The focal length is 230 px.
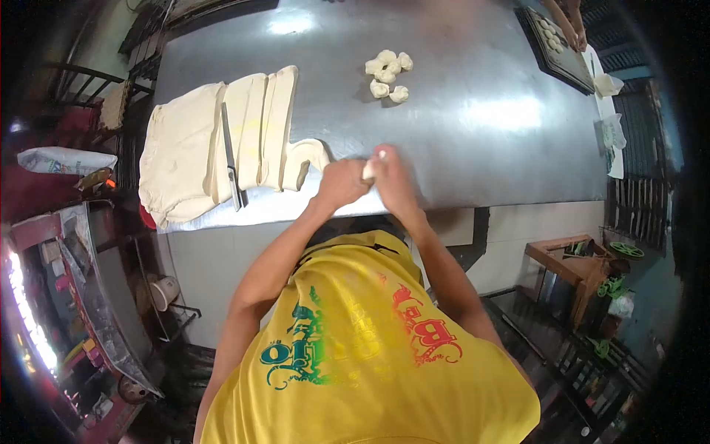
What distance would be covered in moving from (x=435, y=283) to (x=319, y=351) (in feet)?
0.888

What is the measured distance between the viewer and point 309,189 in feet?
1.851

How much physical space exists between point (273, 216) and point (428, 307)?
1.497 feet

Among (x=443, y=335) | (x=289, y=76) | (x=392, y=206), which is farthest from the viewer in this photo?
(x=289, y=76)

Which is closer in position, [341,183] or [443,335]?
[443,335]

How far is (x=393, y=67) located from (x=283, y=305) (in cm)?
58.9

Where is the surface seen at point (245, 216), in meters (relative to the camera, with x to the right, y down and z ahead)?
(-0.269, -0.021, 0.576)

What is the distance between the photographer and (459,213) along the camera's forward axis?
141.1cm

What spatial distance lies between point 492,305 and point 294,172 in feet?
5.293

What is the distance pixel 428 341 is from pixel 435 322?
0.031m

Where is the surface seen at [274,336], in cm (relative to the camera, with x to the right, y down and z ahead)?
(-8.1, 12.9, 23.0)

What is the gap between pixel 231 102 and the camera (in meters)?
0.496

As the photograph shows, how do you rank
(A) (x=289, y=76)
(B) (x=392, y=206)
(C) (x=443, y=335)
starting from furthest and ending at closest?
(A) (x=289, y=76), (B) (x=392, y=206), (C) (x=443, y=335)

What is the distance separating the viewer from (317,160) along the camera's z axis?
511 millimetres

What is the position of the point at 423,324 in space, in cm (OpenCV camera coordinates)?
(8.5, 10.7, 21.5)

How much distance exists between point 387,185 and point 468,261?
1.445 metres

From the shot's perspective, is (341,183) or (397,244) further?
(397,244)

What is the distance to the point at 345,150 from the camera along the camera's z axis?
0.546m

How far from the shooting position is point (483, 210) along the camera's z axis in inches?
55.80

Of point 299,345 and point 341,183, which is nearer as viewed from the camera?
point 299,345

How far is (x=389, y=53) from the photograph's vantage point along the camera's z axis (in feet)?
1.555

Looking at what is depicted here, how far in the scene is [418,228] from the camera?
1.270 ft

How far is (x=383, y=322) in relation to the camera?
0.224 meters
